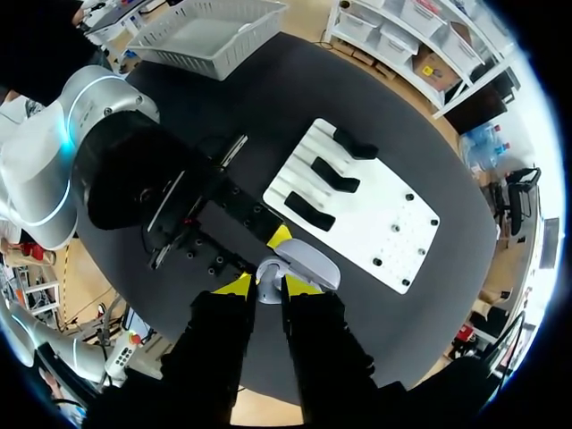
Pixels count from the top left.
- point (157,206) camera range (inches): 4.6
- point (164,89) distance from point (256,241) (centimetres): 35.7
